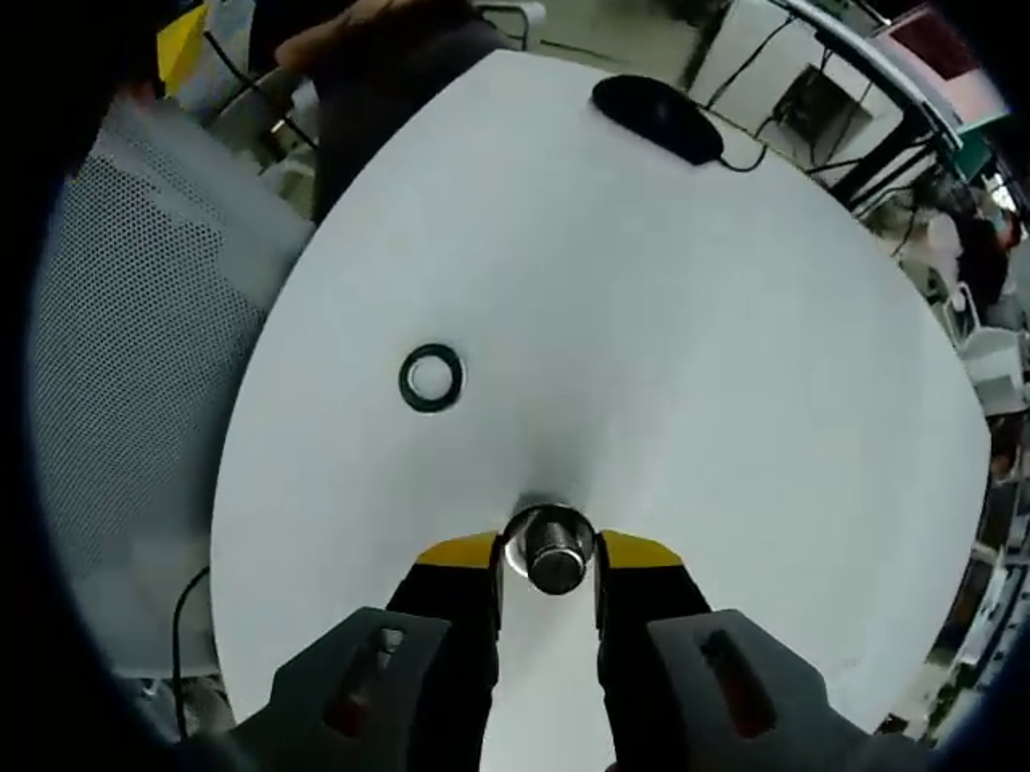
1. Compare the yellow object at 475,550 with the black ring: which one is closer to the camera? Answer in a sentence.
The yellow object is closer.
